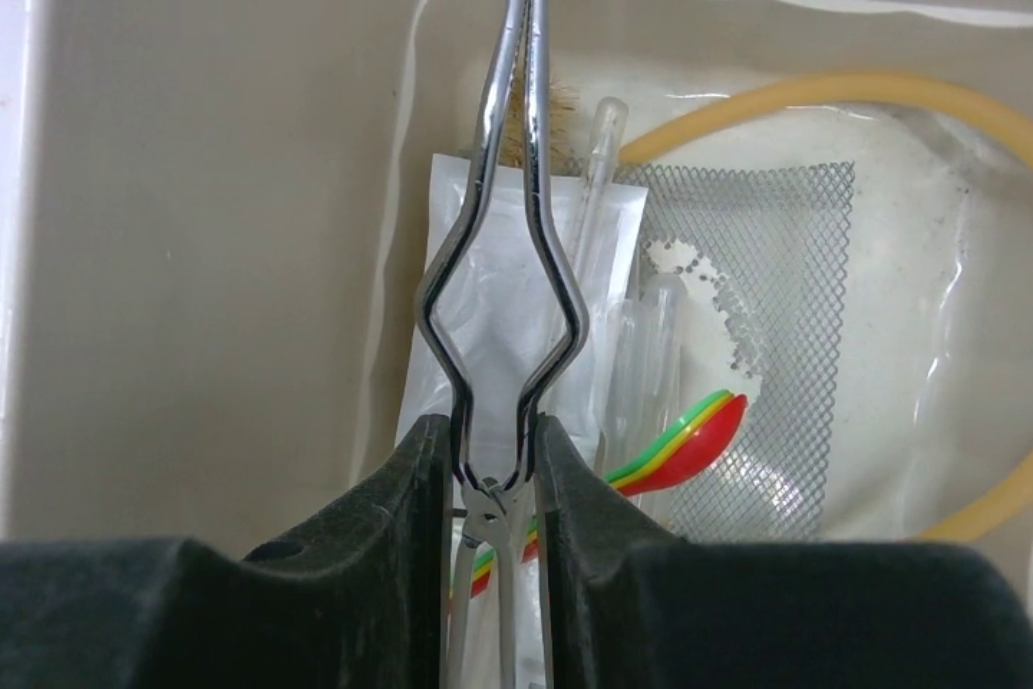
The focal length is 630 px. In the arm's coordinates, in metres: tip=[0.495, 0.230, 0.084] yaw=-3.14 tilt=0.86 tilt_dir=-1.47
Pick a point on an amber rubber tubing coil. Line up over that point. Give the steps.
Amber rubber tubing coil: pixel (878, 86)
Going straight down, the gripper lands at: (504, 418)
Error right in the image ≈ 0.104 m
Error up in the image ≈ 0.093 m
Image right, in the arm's axes = (cos(yaw), sin(yaw)) = (cos(-3.14), sin(-3.14)) = (-1.000, -0.002)
Image up, in the arm's axes = (-sin(yaw), cos(yaw)) = (0.002, -1.000)
Move = error right · image right + error up · image up = 0.104 · (-1.000, -0.002) + 0.093 · (0.002, -1.000) = (-0.104, -0.093) m
Target = tip + move = (0.495, 0.230) + (-0.104, -0.093) = (0.391, 0.137) m
Length of the move = √((-0.104)² + (-0.093)²) = 0.140 m
Lined up to begin with (within 0.02 m)? 0.140 ≥ 0.02, so no
